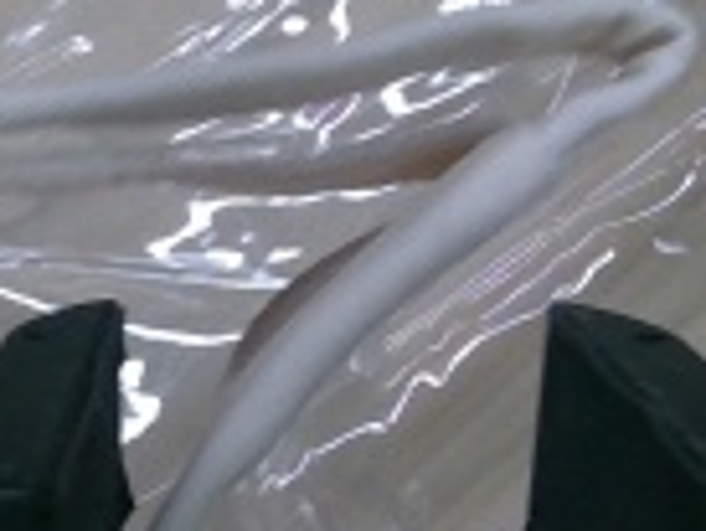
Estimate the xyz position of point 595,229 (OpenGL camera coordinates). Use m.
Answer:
(0.060, 0.009, -0.294)

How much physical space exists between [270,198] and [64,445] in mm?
219

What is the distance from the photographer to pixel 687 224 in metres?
0.29

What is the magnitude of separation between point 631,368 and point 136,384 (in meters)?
0.20

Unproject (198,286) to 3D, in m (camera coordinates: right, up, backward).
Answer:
(-0.040, -0.005, -0.285)

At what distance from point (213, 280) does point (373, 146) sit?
0.184 ft

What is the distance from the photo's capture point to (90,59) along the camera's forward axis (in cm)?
30.5

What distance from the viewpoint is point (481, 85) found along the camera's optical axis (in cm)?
30.7

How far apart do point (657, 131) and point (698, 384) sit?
0.22 meters

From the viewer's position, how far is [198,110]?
0.986ft

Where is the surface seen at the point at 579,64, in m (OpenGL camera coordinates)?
(0.059, 0.053, -0.310)

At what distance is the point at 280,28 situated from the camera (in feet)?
1.02

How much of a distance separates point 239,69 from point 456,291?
8.3 centimetres

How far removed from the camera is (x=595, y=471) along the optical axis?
0.09 m

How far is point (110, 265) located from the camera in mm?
284

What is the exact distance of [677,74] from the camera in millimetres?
307

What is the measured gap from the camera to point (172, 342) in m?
0.28
